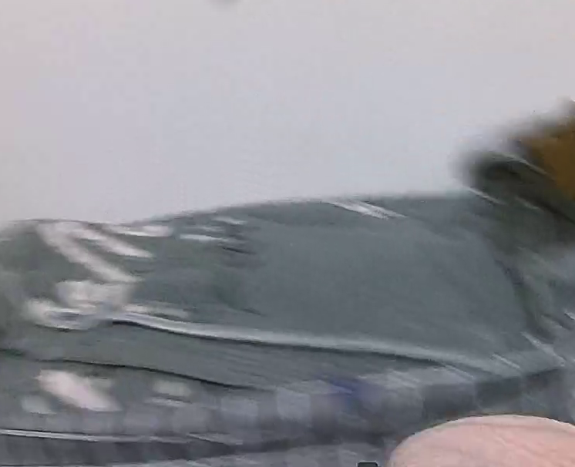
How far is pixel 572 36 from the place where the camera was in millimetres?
726

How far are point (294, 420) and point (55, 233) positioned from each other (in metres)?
0.422

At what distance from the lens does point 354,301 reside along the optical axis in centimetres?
42.2

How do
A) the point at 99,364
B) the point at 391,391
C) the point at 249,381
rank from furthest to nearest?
1. the point at 99,364
2. the point at 249,381
3. the point at 391,391

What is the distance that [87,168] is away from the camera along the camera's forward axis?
0.773m

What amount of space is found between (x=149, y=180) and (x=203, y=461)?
0.519m

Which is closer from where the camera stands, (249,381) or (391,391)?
(391,391)

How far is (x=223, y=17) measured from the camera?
0.734m

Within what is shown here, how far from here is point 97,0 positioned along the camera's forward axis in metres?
0.730

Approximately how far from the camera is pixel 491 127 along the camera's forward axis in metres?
0.752

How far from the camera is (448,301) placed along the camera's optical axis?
0.413 meters

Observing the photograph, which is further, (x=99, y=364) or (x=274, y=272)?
(x=274, y=272)

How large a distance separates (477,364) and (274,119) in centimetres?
52.8

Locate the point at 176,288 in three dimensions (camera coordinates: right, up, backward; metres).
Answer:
(-0.113, -0.051, -0.472)

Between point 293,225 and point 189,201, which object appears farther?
point 189,201

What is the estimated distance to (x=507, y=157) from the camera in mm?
427

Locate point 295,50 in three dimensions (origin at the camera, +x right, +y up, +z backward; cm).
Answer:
(0.0, 30.0, -73.9)

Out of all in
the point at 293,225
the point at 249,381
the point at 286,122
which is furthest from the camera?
the point at 286,122

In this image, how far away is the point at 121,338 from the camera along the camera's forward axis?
418 mm

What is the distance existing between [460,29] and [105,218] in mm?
668

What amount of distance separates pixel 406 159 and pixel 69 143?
22.53 inches

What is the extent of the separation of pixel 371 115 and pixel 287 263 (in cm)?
36.9

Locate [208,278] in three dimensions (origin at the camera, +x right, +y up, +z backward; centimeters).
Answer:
(-8.1, -4.3, -48.1)
